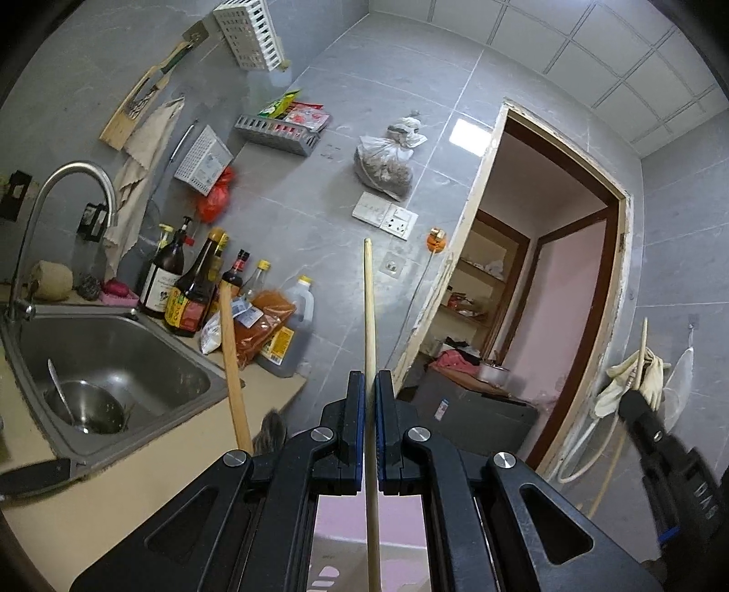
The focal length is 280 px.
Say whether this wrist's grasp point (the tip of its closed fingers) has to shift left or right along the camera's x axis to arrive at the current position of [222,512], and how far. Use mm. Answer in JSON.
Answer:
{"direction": "left", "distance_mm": 34}

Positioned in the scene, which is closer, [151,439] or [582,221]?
[151,439]

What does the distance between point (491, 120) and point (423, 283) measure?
2.252 ft

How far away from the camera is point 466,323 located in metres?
2.12

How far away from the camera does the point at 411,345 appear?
2.513ft

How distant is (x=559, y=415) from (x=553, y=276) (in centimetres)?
106.5

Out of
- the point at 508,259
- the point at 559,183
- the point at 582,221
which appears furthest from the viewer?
the point at 508,259

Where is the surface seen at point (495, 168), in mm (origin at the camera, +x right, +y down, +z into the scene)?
(954, -1019, 1716)

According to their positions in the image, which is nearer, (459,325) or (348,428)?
(348,428)

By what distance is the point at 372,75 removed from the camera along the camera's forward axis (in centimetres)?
77.5

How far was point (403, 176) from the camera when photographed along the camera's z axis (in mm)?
693

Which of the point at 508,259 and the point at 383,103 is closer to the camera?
the point at 383,103

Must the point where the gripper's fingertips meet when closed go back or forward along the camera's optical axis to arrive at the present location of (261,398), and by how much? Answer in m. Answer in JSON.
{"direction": "forward", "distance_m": 0.366}

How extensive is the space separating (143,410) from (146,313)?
0.25 meters

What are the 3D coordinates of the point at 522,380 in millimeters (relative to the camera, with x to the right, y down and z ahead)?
(953, 444, 1472)

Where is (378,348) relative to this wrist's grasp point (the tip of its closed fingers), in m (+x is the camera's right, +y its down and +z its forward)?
(0.035, 0.076, 0.627)

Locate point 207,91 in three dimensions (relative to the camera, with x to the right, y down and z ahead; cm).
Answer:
(-40.9, -56.0, 47.2)

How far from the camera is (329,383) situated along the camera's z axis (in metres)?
0.75

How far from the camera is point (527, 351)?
156.5 centimetres

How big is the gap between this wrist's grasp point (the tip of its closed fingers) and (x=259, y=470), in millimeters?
71

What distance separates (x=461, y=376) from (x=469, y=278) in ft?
3.43

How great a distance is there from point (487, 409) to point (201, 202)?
4.444ft

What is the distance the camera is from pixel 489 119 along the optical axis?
77.9 cm

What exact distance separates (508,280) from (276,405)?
2.04m

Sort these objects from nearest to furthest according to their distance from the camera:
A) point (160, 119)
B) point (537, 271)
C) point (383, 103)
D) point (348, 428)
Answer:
point (348, 428) < point (160, 119) < point (383, 103) < point (537, 271)

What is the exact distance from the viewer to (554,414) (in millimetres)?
871

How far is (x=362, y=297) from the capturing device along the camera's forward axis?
0.76 m
